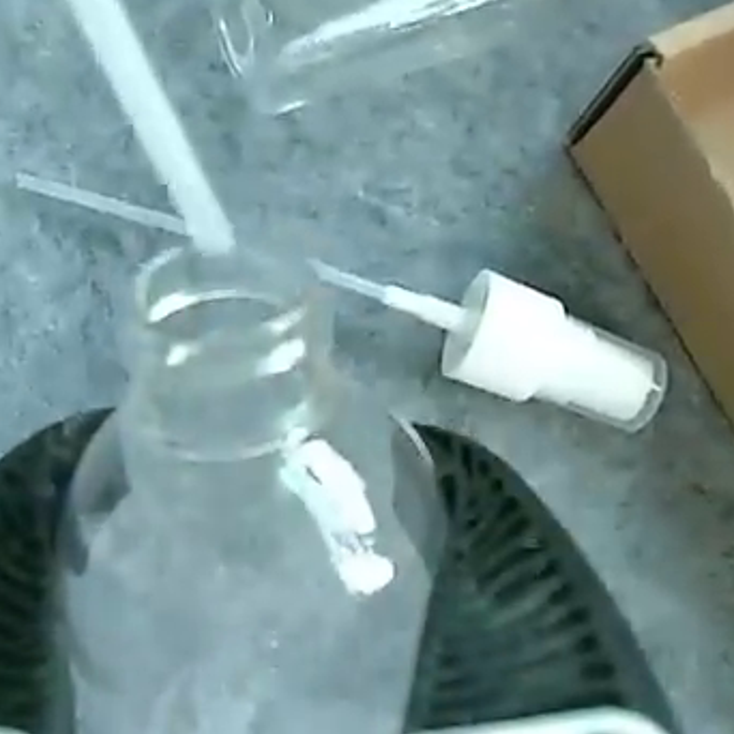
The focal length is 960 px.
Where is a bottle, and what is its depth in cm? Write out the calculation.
Location: (250, 552)
Endpoints: (67, 508), (438, 508)
Apparent span = 438 − 67 = 371 px
Physical span ≈ 4.0 cm
Distance = focal length × physical span ÷ apparent span = 960 × 4.0 ÷ 371 = 10.4 cm
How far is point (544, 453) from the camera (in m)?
0.199
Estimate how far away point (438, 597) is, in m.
0.095
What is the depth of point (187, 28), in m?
0.225
